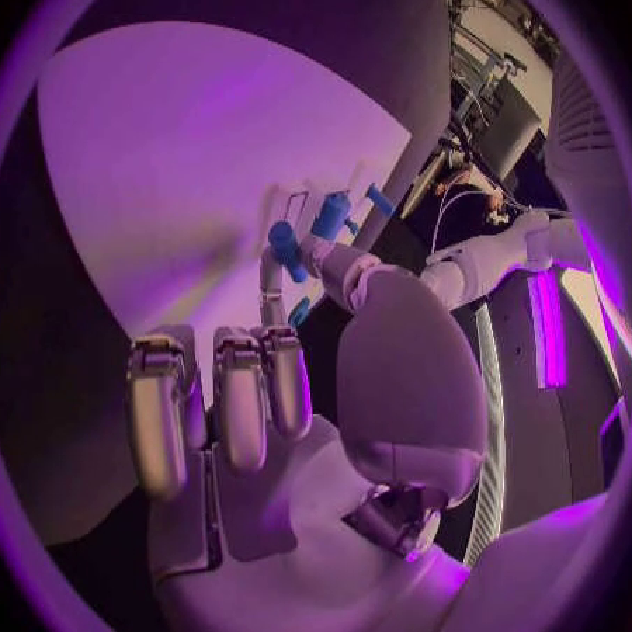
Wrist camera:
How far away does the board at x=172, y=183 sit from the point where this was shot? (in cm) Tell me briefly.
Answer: From the lens, the board at x=172, y=183 is about 5.8 cm away.
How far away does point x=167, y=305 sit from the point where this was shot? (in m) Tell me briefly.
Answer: The range from the camera to point x=167, y=305 is 0.095 m.
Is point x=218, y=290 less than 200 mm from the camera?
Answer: Yes.
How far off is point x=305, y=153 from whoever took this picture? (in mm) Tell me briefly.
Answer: The depth of point x=305, y=153 is 111 mm.
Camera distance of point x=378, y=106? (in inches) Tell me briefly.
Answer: The z-distance from the camera to point x=378, y=106 is 5.1 in.
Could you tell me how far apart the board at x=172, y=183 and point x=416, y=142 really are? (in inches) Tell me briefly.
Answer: Measured in 3D, the distance from the board at x=172, y=183 to point x=416, y=142 is 16.6 in.
